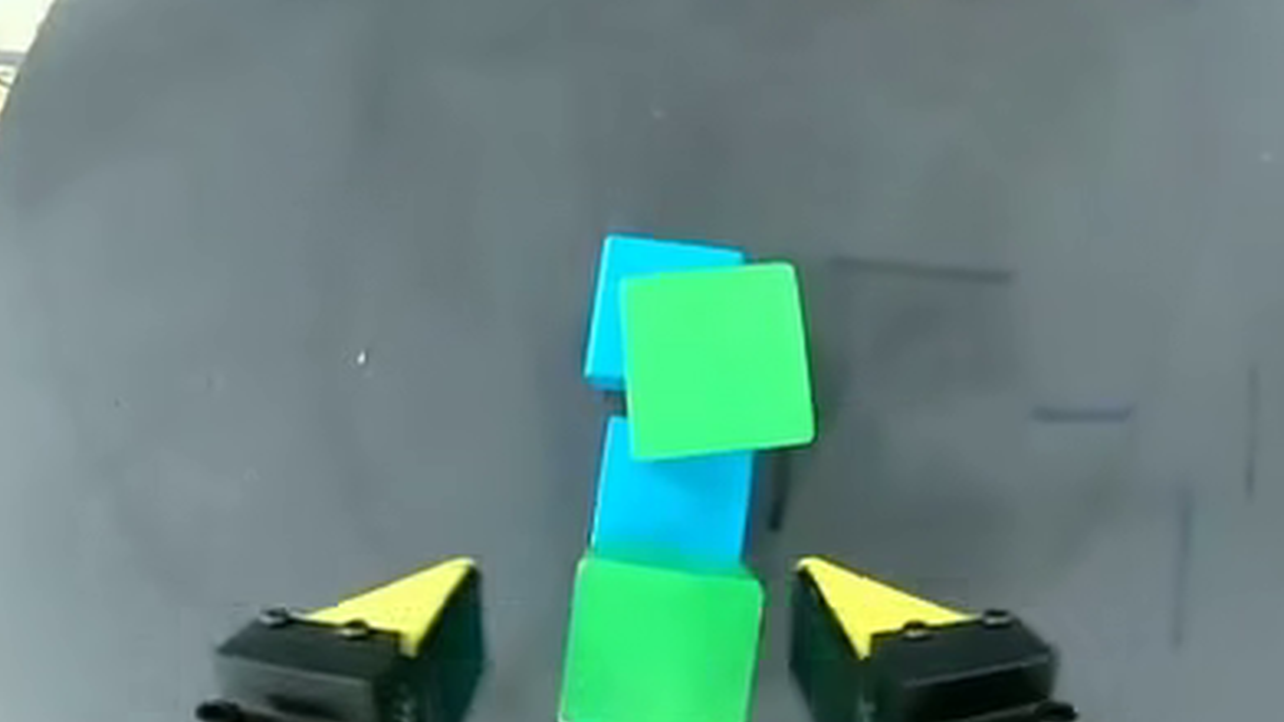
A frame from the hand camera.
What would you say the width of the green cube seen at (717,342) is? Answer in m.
0.030 meters
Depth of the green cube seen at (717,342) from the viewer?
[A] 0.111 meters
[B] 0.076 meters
A
